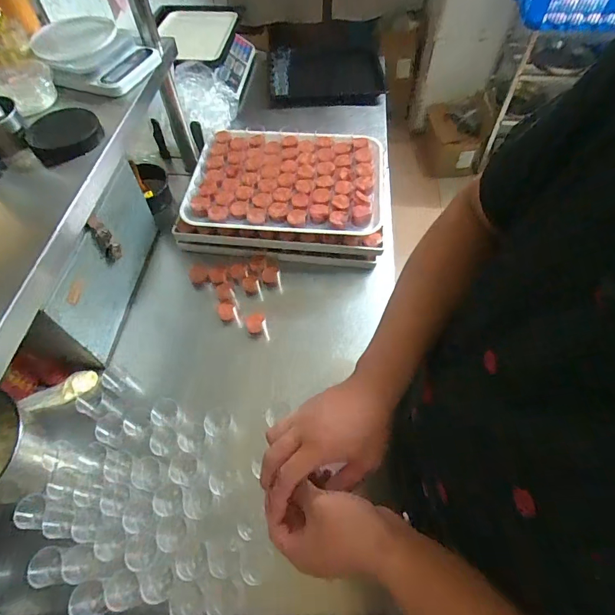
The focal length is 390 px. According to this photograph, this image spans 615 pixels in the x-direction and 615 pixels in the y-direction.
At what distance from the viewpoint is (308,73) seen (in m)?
1.278

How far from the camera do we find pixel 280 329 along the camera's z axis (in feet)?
2.515

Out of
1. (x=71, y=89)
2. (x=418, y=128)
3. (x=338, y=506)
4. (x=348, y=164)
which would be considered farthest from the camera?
(x=418, y=128)

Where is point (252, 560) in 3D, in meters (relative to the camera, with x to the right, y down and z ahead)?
(-0.077, 0.348, 0.577)

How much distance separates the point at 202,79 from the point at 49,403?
880 millimetres

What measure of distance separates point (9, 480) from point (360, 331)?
0.621 m

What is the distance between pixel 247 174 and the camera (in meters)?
0.843

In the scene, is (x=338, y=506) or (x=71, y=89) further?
(x=71, y=89)

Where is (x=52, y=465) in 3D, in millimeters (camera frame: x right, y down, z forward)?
(-406, 248, 644)

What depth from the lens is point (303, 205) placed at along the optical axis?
0.790 meters

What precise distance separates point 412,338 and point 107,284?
1.930 ft

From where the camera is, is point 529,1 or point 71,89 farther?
point 529,1

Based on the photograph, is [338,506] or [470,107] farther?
[470,107]

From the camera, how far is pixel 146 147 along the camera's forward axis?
96.0cm

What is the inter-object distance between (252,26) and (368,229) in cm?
171.3

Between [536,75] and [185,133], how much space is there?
1514 mm

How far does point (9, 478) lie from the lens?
0.614m

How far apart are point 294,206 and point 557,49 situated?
173.9 cm

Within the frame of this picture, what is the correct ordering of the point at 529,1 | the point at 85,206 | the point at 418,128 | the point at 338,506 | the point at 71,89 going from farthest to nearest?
the point at 418,128 → the point at 529,1 → the point at 71,89 → the point at 85,206 → the point at 338,506

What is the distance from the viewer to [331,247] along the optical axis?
81.2 cm

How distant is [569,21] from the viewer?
1330 mm

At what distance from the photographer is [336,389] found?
1.436ft

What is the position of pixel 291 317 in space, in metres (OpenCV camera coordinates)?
(-0.032, 0.017, 0.782)
